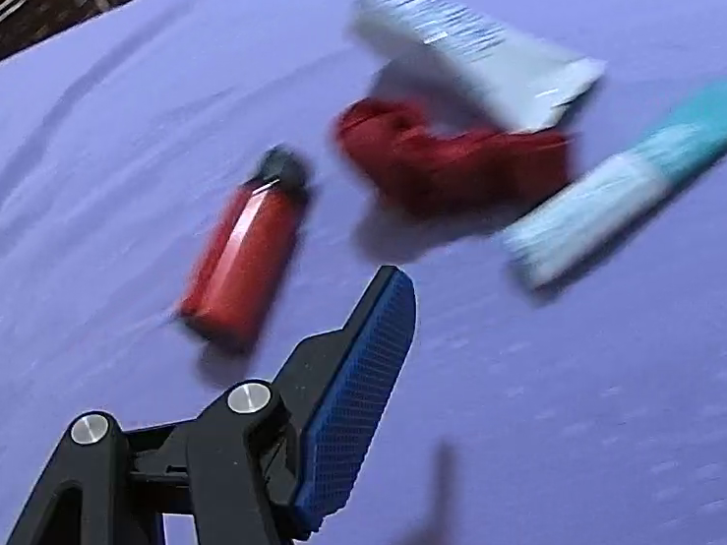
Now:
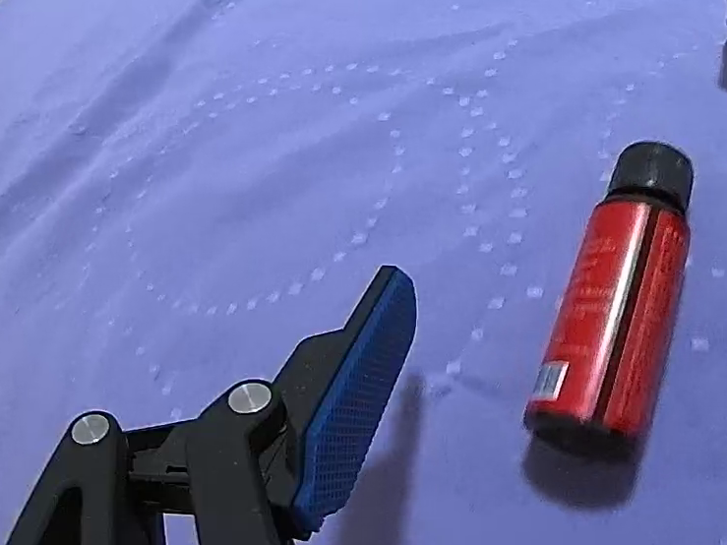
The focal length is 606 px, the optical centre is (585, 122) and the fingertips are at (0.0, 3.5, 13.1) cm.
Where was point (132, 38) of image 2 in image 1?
[22, 128]
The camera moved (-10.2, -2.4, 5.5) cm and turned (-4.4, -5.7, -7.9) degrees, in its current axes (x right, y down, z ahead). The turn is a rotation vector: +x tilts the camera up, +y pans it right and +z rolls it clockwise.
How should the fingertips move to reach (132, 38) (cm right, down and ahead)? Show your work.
In image 1: (22, 128)
Lens distortion: too large to triangulate
Depth by eye ≈ 23.6 cm
Right of the camera ≈ -22.5 cm
Down from the camera ≈ -4.1 cm
From the fingertips = (right, down, depth) − fingertips = (-22.5, -4.1, 23.6) − (0.0, 3.5, 13.1) = (-22.5, -7.6, 10.5) cm
Between the fingers? no
